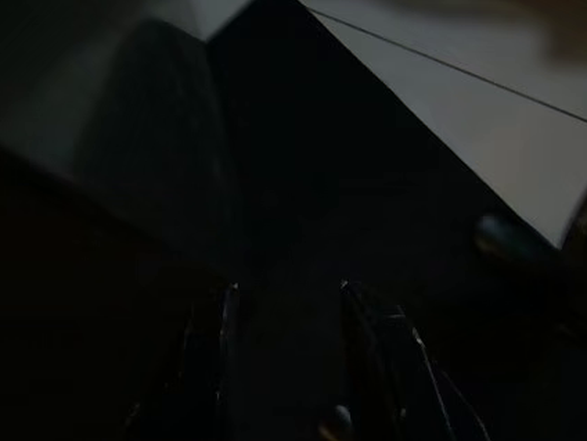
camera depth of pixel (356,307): 98 millimetres
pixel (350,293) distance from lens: 104 millimetres
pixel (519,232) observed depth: 700 millimetres
